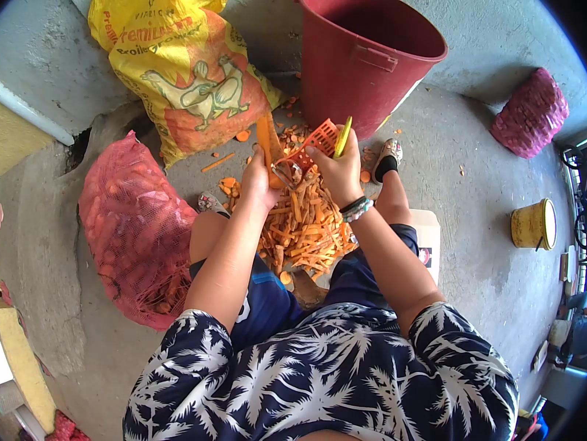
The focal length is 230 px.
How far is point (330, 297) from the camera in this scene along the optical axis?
48.0 centimetres

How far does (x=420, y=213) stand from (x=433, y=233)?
10.7cm

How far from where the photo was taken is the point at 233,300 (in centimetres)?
32.3

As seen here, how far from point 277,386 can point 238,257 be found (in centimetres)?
19.8

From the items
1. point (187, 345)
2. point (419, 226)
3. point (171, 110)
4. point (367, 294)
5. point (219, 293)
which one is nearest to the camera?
point (187, 345)

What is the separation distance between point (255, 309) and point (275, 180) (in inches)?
8.49

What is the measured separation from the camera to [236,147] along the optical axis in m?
0.864

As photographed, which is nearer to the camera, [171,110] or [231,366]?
[231,366]

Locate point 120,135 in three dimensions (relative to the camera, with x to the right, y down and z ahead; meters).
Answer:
(-0.889, -0.454, 0.853)

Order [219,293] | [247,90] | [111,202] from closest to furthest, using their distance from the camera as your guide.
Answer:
1. [219,293]
2. [111,202]
3. [247,90]

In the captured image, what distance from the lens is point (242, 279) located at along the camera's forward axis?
335mm

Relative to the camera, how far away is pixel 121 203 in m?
0.539

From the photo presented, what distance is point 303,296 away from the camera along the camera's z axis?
547 millimetres

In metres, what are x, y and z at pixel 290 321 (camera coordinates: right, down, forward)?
(-0.003, 0.183, 0.381)

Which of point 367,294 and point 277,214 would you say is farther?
point 277,214

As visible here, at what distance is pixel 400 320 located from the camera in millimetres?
300

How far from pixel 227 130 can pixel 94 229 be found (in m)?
0.577

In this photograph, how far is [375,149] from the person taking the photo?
0.895 m

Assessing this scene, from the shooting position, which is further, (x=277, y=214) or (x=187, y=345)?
(x=277, y=214)

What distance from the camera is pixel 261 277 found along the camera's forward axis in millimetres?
392

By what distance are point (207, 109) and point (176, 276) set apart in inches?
21.17

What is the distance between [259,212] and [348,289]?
0.259 metres

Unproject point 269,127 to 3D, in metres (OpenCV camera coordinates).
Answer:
(-0.040, -0.165, 0.375)
